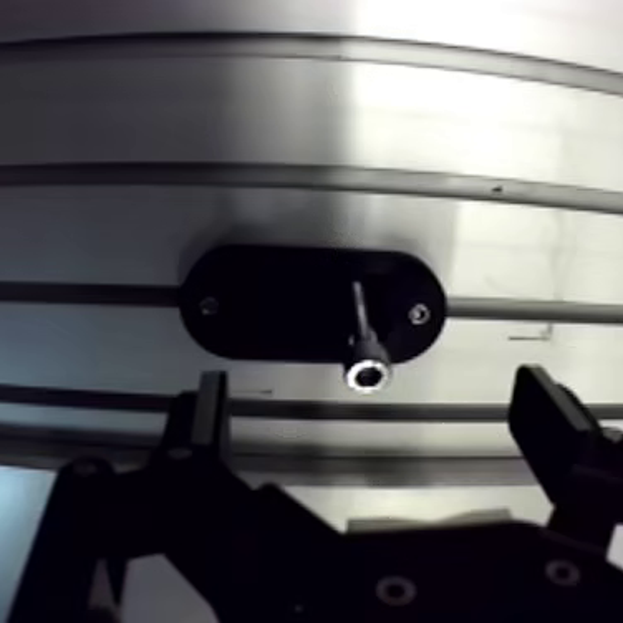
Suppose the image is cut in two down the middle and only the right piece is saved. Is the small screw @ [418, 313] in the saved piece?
Yes
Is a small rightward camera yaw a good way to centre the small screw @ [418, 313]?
Yes
